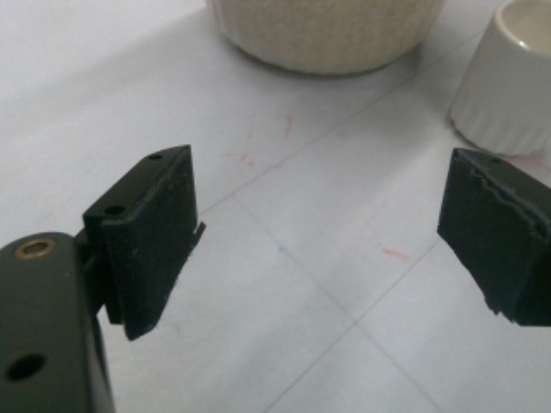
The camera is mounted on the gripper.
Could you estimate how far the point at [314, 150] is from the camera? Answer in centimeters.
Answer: 22.4cm
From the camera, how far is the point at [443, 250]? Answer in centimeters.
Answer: 18.4cm
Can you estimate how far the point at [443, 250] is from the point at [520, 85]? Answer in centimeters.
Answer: 9.1cm
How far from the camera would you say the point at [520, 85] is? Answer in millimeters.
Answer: 178mm
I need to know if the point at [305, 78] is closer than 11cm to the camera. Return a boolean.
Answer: false
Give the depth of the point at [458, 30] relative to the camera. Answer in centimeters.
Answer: 29.2cm
